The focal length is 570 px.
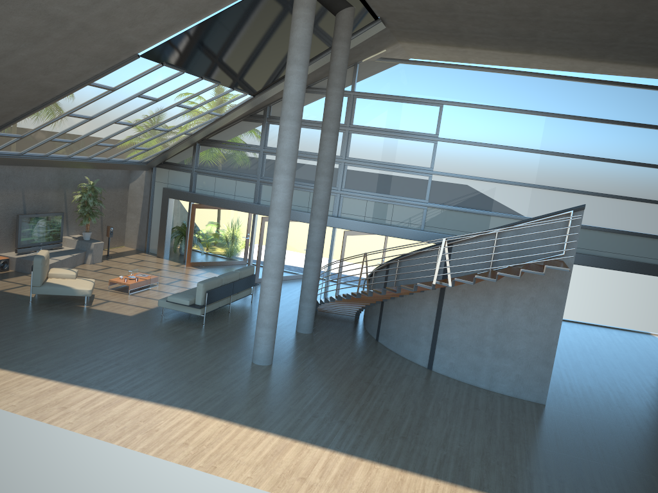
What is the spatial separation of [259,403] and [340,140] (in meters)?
9.09

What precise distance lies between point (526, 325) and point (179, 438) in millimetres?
6244

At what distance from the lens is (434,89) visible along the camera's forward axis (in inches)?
597

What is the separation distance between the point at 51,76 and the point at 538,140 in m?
11.4

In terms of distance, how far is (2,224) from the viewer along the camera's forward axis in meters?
14.6

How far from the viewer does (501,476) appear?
753 cm

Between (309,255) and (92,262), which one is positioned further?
(92,262)

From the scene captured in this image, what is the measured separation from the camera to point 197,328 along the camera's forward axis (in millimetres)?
11887

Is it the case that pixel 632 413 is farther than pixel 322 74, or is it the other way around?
pixel 322 74

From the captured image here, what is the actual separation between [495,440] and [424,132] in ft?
29.7

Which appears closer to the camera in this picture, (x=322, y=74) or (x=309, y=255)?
(x=309, y=255)

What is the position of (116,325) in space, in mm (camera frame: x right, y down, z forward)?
(-4272, 1584, 11464)

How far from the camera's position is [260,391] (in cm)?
919

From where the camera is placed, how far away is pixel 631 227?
48.9 feet

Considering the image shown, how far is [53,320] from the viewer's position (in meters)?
11.2

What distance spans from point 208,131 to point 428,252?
848 cm

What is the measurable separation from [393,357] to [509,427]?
3.10 meters

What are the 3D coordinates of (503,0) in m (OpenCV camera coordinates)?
(3.21, -4.54, 10.49)

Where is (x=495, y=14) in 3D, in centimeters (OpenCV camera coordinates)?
(333, -466, 1143)

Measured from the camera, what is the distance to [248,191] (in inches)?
674

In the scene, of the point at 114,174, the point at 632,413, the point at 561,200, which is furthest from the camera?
the point at 114,174

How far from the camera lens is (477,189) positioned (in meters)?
15.3

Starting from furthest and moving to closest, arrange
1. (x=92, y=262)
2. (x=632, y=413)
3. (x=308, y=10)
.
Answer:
1. (x=92, y=262)
2. (x=632, y=413)
3. (x=308, y=10)
